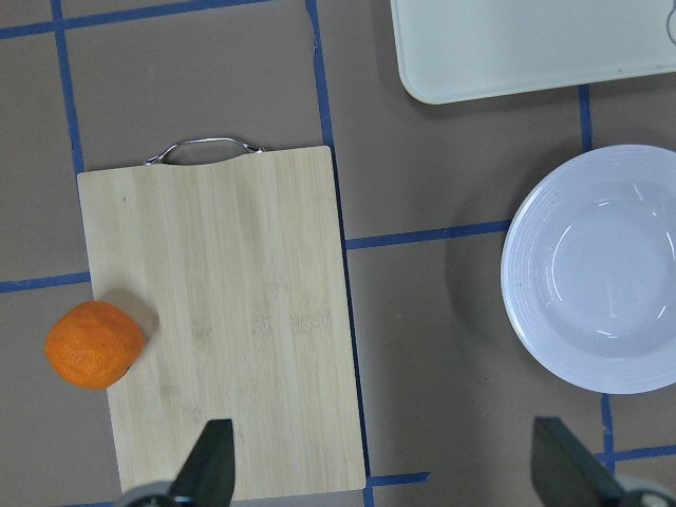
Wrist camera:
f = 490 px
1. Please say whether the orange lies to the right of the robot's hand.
no
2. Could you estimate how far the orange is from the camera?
~0.416 metres
